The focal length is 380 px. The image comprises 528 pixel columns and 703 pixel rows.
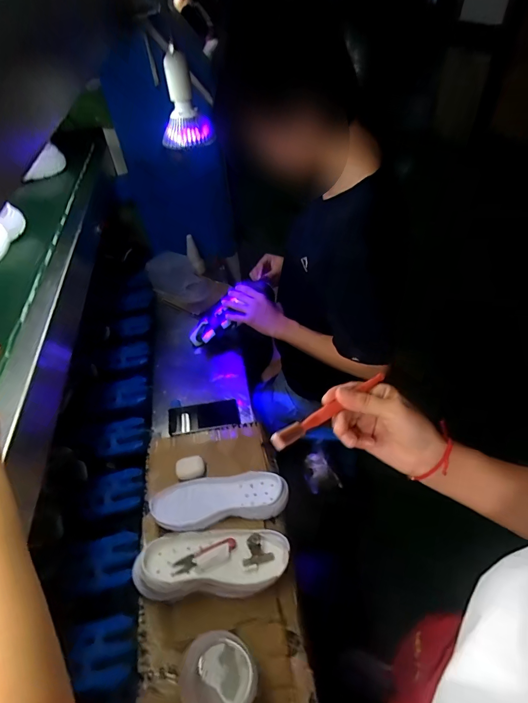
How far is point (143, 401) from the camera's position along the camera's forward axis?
96.4 centimetres

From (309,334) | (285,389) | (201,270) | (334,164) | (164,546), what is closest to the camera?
(164,546)

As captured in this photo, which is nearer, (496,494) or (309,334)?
(496,494)

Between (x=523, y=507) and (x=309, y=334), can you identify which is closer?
(x=523, y=507)

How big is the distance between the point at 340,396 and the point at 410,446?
8.4 cm

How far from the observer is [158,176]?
1.28 meters

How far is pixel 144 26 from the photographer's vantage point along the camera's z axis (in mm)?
1025

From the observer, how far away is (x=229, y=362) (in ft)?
3.36

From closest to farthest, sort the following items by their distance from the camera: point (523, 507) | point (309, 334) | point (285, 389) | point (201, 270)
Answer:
point (523, 507) < point (309, 334) < point (285, 389) < point (201, 270)

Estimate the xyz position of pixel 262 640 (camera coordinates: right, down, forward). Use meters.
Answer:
(-0.002, 0.432, 0.544)

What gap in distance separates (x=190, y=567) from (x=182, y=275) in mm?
861

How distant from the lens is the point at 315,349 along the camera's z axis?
0.84 metres

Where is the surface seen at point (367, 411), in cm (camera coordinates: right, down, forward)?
(9.7, 5.7, 35.4)

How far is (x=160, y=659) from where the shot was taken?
53.8 centimetres

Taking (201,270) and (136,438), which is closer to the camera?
(136,438)

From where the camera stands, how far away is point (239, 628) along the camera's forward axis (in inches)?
21.72

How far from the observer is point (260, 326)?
0.90m

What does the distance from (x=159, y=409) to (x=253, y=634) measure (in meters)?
0.51

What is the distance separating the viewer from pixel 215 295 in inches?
46.44

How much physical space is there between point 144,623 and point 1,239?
1.921ft

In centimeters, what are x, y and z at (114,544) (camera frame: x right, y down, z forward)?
(-29.1, 37.5, 71.6)

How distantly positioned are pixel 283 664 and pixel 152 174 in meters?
1.33

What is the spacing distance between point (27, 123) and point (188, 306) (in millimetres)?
562
